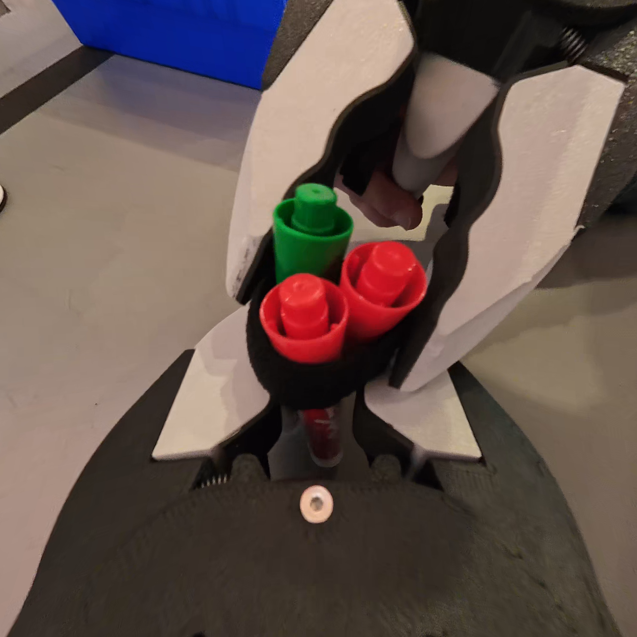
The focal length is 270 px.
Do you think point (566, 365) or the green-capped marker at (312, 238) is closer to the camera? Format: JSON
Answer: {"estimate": "green-capped marker at (312, 238)"}
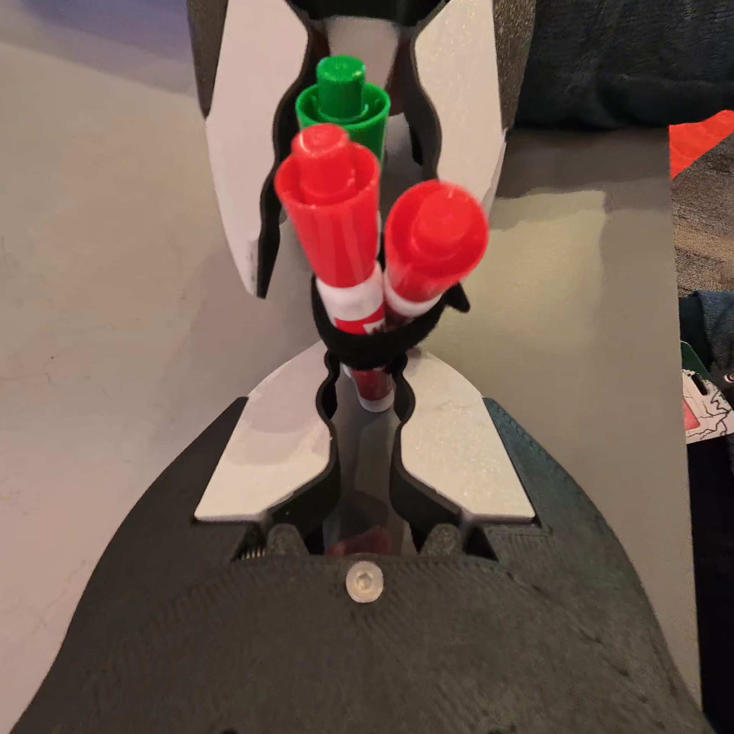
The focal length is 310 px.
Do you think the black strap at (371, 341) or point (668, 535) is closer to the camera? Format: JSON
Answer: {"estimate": "black strap at (371, 341)"}
